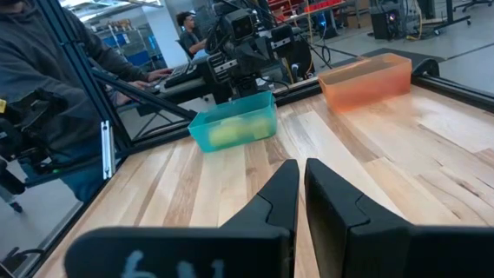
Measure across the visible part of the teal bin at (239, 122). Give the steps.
Actual span ≈ 18.8 cm
Opposite edges: (191, 135), (275, 112)
Apparent span = √((275 - 191)² + (135 - 112)²) = 87 px
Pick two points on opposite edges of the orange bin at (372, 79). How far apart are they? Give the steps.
Actual span ≈ 19.4 cm
Opposite edges: (324, 94), (411, 68)
Apparent span = √((411 - 324)² + (94 - 68)²) = 91 px
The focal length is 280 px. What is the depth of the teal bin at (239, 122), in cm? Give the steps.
Distance = focal length × actual span / apparent span = 280 × 18.8 / 87 = 60.5 cm
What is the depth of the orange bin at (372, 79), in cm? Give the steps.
Distance = focal length × actual span / apparent span = 280 × 19.4 / 91 = 59.7 cm
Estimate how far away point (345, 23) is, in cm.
452.8
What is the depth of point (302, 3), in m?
4.231
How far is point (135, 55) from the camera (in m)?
4.132
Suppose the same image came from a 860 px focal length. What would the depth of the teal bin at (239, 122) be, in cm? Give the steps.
Distance = focal length × actual span / apparent span = 860 × 18.8 / 87 = 185.8 cm
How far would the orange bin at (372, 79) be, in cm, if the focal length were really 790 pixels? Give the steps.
Distance = focal length × actual span / apparent span = 790 × 19.4 / 91 = 168.4 cm
